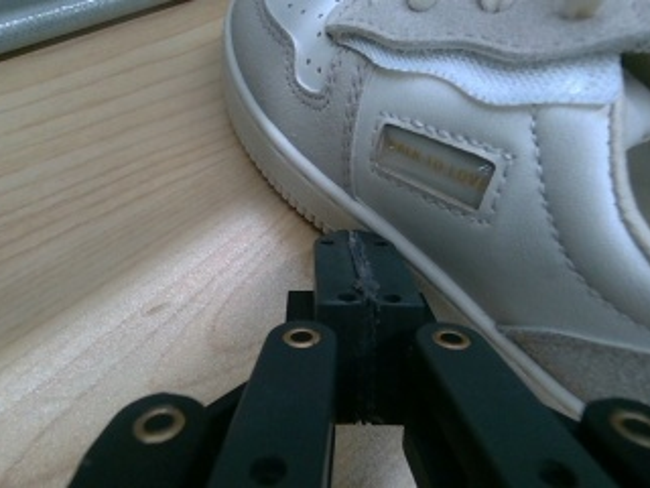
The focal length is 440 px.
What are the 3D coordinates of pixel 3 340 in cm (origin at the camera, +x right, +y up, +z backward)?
(-7.2, -2.2, -9.5)

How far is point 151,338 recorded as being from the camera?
102mm

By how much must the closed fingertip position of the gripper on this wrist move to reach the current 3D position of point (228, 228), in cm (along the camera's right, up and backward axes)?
(-3.1, 1.2, -0.5)

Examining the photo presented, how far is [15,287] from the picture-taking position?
0.332ft

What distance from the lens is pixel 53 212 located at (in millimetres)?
112

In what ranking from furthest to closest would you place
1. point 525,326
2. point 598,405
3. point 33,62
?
1. point 33,62
2. point 525,326
3. point 598,405

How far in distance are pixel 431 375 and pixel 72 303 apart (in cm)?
8.4

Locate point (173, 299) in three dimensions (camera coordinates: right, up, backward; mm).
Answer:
(-37, -14, -107)

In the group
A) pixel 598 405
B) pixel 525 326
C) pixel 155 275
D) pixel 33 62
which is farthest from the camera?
pixel 33 62

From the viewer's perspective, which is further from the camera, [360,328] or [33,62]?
[33,62]

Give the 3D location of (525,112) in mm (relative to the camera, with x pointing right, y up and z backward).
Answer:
(40, 26, -90)

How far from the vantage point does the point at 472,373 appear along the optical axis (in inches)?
2.51

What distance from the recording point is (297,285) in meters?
0.116

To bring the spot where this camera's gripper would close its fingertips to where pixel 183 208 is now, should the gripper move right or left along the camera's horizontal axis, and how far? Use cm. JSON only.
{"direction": "left", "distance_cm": 4.4}

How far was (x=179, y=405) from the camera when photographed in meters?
0.060

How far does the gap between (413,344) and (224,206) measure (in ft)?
0.231

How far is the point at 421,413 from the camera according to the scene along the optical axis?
72 mm

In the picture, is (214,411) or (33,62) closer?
(214,411)

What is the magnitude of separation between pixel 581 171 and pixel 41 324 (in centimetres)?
12.0

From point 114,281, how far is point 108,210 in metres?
0.021

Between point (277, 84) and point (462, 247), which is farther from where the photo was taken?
point (277, 84)

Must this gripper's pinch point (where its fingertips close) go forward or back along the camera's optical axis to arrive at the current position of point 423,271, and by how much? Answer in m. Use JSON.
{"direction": "back", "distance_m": 0.020}

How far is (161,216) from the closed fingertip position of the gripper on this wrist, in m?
0.051

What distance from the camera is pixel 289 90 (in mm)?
116

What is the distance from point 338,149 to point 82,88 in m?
0.089

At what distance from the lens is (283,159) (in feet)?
0.394
